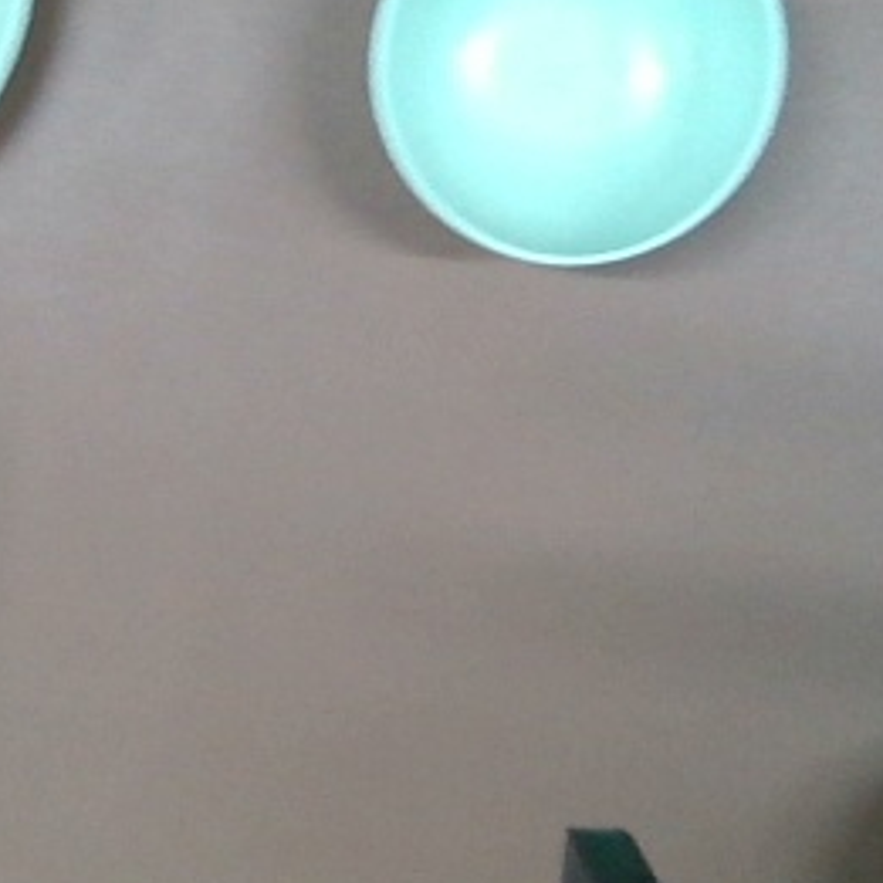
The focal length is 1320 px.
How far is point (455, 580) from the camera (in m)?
0.525
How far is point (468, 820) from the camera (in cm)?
53.9
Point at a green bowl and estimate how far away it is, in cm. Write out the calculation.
Location: (576, 32)
Edges: (370, 59), (786, 59)
Apparent span = 786 - 370 = 416 px
Actual span ≈ 13.8 cm
Distance from the camera = focal length · actual span / apparent span = 1320 · 13.8 / 416 = 43.8 cm
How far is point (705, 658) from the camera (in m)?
0.520
